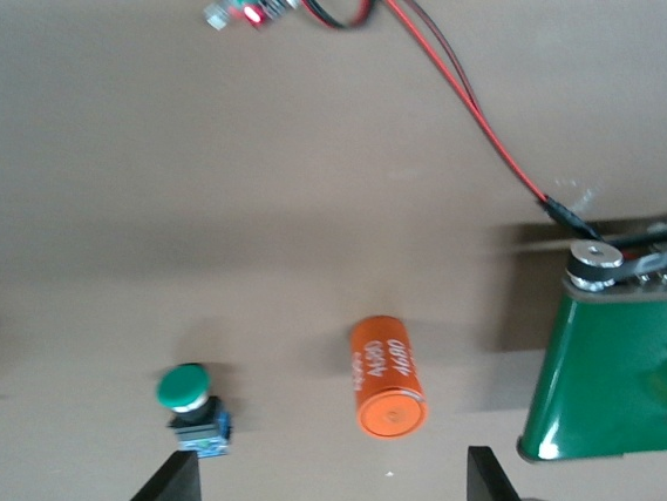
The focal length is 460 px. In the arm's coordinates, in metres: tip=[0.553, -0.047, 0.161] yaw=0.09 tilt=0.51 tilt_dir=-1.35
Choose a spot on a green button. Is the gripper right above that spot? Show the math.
Green button: at (195, 405)
Where the gripper would land: (328, 239)
Error right in the image ≈ -0.106 m
Error up in the image ≈ -0.114 m
Image right, in the arm's axes = (cos(yaw), sin(yaw)) = (cos(0.09), sin(0.09)) = (0.996, 0.090)
Image up, in the arm's axes = (-sin(yaw), cos(yaw)) = (-0.090, 0.996)
Move = error right × image right + error up × image up = -0.106 × (0.996, 0.090) + (-0.114) × (-0.090, 0.996) = (-0.095, -0.123) m
Goal = tip + move = (0.553, -0.047) + (-0.095, -0.123) = (0.458, -0.170) m
Distance to move = √((-0.095)² + (-0.123)²) = 0.155 m
Lined up (within 0.02 m)? 0.155 ≥ 0.02, so no
